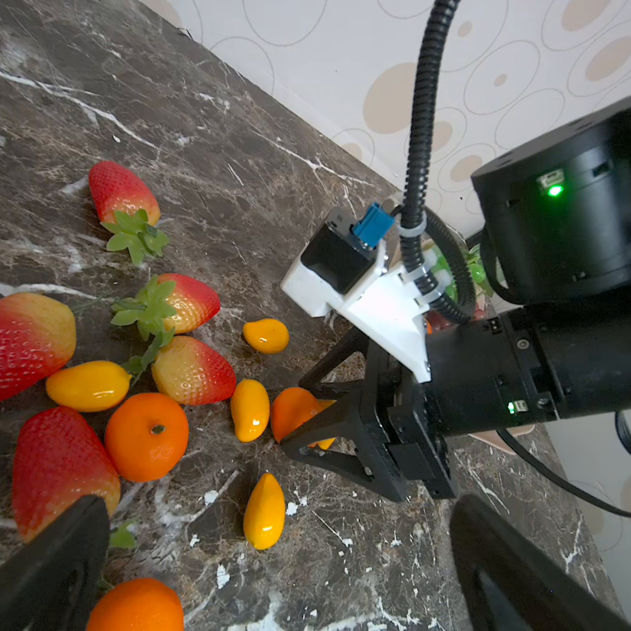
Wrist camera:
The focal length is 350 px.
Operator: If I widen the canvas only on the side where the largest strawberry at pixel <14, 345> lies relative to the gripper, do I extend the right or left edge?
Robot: left
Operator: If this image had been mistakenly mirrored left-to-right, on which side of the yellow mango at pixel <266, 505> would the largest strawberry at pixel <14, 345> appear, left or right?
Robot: right
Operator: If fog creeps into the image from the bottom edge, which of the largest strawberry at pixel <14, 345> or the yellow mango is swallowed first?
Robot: the yellow mango
